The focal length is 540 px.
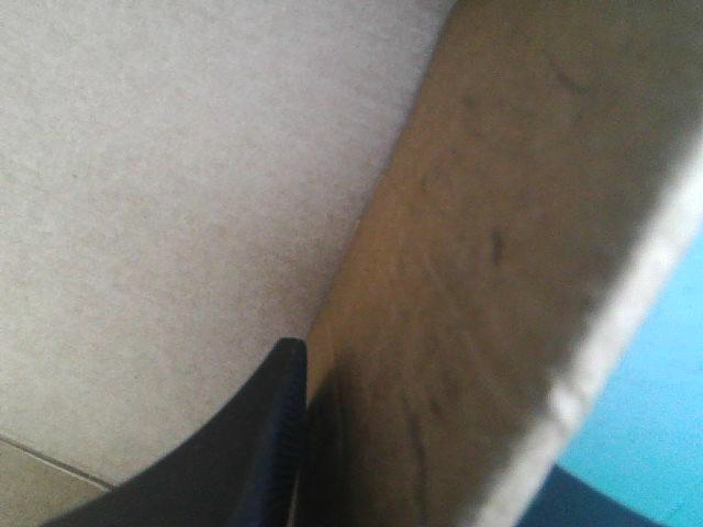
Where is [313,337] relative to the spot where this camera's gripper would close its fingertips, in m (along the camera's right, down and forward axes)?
(-0.011, -0.006, 0.021)

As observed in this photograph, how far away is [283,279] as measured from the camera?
0.150 m

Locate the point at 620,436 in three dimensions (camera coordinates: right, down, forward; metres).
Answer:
(0.075, 0.055, 0.152)

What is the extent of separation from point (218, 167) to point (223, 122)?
0.012 meters

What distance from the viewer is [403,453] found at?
69mm

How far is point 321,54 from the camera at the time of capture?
5.31 inches

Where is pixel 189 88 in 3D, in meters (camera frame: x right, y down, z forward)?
(-0.041, -0.039, 0.140)

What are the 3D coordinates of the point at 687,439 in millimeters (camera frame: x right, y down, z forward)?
(93, 56, 150)

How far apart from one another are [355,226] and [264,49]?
0.050 meters

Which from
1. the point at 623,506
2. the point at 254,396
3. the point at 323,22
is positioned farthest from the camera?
the point at 323,22

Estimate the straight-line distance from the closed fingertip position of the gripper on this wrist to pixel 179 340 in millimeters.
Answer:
59

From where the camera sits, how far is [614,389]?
0.489 ft

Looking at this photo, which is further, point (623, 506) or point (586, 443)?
point (586, 443)

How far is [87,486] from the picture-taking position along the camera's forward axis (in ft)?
0.543

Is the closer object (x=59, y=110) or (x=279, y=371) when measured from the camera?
(x=279, y=371)

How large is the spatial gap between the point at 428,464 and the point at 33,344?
14.0cm

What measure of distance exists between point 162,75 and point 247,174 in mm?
33

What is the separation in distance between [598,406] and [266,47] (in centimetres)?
13.0

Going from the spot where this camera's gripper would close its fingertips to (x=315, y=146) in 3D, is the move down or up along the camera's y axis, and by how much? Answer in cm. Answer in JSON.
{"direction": "up", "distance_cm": 5.6}

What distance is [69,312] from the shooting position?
157 mm

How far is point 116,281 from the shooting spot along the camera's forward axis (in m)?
0.154

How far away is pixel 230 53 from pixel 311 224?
0.157 ft

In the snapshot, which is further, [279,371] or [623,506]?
[279,371]

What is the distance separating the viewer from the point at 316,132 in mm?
140

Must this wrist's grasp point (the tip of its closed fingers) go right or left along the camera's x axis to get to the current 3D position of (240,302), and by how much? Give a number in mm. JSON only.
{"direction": "left", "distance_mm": 32}

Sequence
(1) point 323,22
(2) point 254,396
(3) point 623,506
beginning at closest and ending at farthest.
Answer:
(3) point 623,506 → (2) point 254,396 → (1) point 323,22

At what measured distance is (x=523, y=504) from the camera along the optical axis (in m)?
0.053
